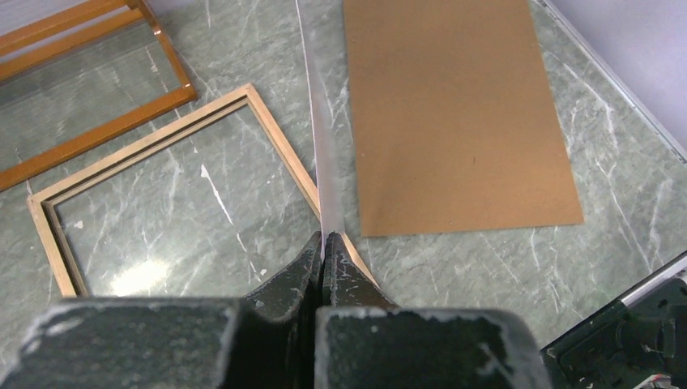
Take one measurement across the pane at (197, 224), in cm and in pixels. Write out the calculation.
Real span ≈ 29.5 cm
Endpoints: (87, 283), (290, 176)
Apparent span = √((290 − 87)² + (283 − 176)²) = 229 px
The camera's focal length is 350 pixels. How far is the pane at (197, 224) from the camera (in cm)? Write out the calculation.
Depth = focal length × real span / apparent span = 350 × 29.5 / 229 = 45.1 cm
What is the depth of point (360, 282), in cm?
9.0
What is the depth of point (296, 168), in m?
0.471
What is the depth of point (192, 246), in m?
0.459
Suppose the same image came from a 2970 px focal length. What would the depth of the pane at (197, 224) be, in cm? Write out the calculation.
Depth = focal length × real span / apparent span = 2970 × 29.5 / 229 = 382.6 cm
